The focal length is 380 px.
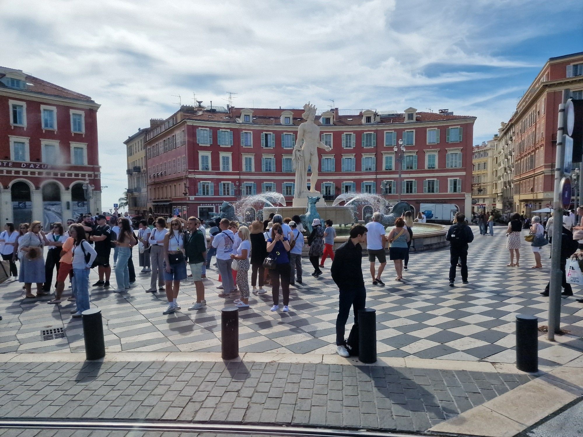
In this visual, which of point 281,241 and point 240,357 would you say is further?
point 281,241

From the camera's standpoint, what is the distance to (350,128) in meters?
46.6

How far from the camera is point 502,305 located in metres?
7.19

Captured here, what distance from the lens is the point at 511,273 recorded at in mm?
10568

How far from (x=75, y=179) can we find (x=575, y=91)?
46849mm

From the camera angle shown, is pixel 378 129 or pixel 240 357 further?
pixel 378 129

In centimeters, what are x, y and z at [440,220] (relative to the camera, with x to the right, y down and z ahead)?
(1679, 26, 4277)

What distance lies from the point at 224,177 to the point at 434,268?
119 ft

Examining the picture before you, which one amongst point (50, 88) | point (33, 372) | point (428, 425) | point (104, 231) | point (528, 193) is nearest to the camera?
point (428, 425)

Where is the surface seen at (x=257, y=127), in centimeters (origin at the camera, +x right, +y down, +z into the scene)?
(-400, -1083, 4535)

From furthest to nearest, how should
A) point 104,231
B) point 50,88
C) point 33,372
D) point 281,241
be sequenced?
point 50,88
point 104,231
point 281,241
point 33,372

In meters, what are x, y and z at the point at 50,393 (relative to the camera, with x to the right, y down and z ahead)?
(-2.68, 1.95, 4.22)

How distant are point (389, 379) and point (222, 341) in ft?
6.94

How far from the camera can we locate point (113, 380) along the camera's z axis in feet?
14.7

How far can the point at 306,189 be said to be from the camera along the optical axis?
20.6 meters

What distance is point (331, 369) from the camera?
4.60 m

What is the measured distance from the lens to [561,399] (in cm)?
391

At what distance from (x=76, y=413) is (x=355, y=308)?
3.41m

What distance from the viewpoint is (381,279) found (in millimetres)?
9913

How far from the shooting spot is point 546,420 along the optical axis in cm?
362

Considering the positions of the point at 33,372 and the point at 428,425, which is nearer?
the point at 428,425

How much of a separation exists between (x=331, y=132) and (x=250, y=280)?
129ft

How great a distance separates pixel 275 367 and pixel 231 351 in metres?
0.66
